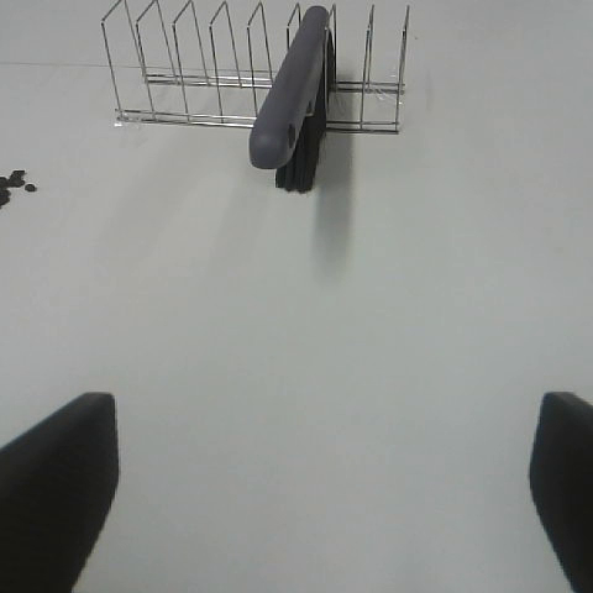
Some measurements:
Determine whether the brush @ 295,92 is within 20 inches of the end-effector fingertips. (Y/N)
Y.
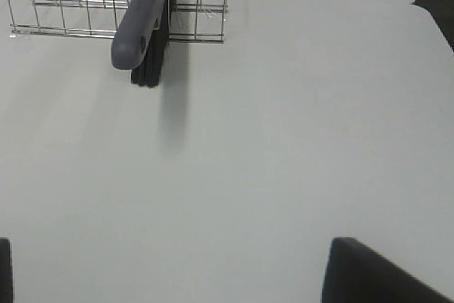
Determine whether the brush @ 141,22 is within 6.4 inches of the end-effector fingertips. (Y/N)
N.
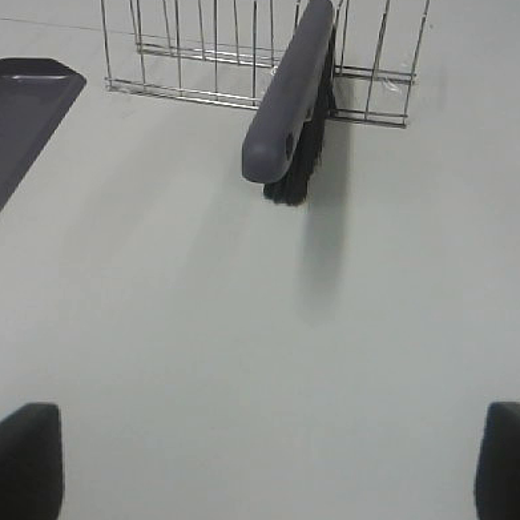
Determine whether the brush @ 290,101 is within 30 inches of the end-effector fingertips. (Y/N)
Y.
